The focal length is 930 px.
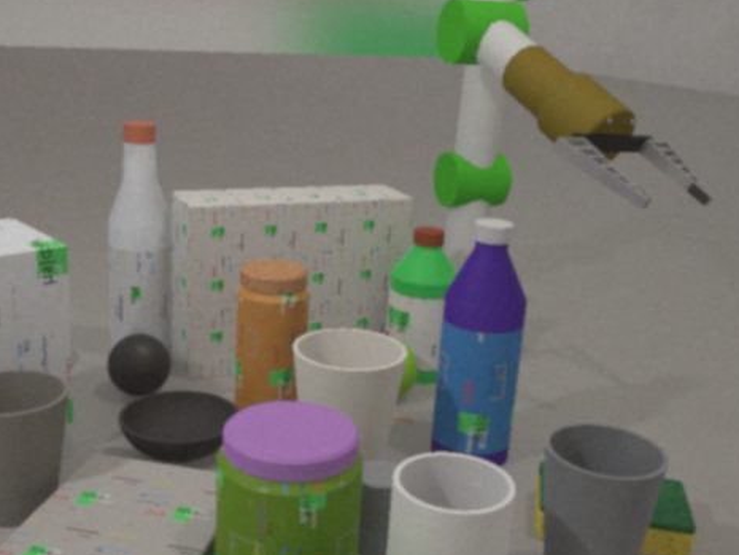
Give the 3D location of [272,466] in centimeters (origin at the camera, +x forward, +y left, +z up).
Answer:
(52.1, 5.5, -10.7)

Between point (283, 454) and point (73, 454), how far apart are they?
0.274 meters

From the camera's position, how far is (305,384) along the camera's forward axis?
2.240 feet

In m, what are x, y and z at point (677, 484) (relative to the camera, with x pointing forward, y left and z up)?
(0.692, -0.229, -0.154)

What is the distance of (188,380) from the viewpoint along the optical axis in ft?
2.886

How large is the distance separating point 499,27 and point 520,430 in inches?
15.78

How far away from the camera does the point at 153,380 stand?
818 mm

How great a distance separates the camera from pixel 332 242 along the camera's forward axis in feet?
2.967

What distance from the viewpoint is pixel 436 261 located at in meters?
0.888

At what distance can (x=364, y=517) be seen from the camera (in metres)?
0.613

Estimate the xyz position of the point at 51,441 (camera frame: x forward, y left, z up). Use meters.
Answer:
(0.620, 0.214, -0.110)

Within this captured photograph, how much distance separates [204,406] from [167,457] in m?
0.083

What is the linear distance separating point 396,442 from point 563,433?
21.6 centimetres

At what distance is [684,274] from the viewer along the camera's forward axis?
1360 millimetres

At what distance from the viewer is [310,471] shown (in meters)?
0.524

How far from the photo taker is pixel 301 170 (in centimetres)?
194.3
